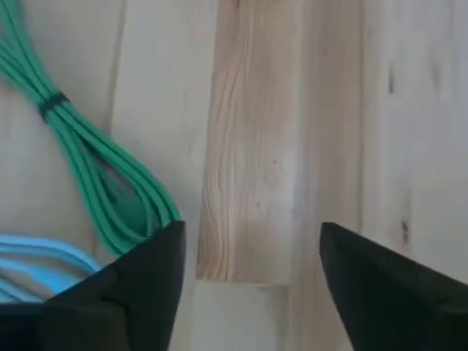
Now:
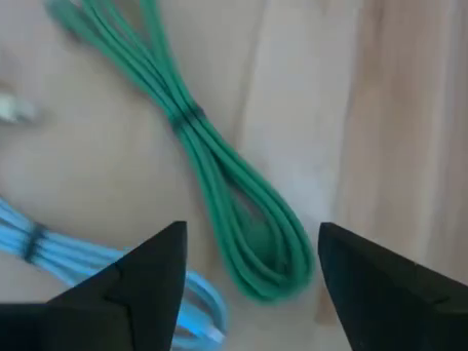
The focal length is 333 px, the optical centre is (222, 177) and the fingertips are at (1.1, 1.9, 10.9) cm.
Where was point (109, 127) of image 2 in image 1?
out of view
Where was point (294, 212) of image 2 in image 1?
[163, 185]
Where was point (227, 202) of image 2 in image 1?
[96, 178]
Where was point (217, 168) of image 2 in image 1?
[84, 148]
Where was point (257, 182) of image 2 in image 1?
[126, 161]
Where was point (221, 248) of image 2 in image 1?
[92, 221]
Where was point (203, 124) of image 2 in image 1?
[69, 108]
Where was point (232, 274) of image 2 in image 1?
[105, 243]
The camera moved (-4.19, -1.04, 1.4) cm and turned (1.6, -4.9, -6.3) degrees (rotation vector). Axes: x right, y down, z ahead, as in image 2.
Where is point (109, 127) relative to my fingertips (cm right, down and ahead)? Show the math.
In image 1: out of view, so can't triangulate
Depth ≈ 13.8 cm
Right of the camera = (x − centre x) × depth / focal length = (109 − 222) × 13.8 / 333 = -4.7 cm
Down from the camera = (y − centre y) × depth / focal length = (127 − 177) × 13.8 / 333 = -2.1 cm
Offset = (right, down, depth) − fingertips = (-4.7, -2.1, 13.8) − (1.1, 1.9, 10.9) = (-5.8, -4.0, 2.9) cm
Between the fingers? no
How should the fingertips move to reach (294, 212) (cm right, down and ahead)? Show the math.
In image 1: (163, 185)
Lens distortion: small
Corrected for the turn = (163, 185) rotated by (-1.6, 4.9, 6.3) degrees = (191, 189)
Disparity in x = 191 − 294 = -103 px
Pixels from centre = 191 − 222 = -31 px
Depth = (focal length × move right − pixels from centre × move ahead) / disparity = (333 × (-4.19) − (-31) × 1.4) / (-103) = (-1395.27 − (-43.4)) / (-103) = -1351.87 / (-103) = 13.1 cm
Right of the camera = (x − centre x) × depth / focal length = (294 − 222) × 13.1 / 333 = 2.8 cm
Down from the camera = (y − centre y) × depth / focal length = (212 − 177) × 13.1 / 333 = 1.4 cm
Offset = (right, down, depth) − fingertips = (2.8, 1.4, 13.1) − (1.1, 1.9, 10.9) = (1.7, -0.5, 2.2) cm
Between the fingers? no
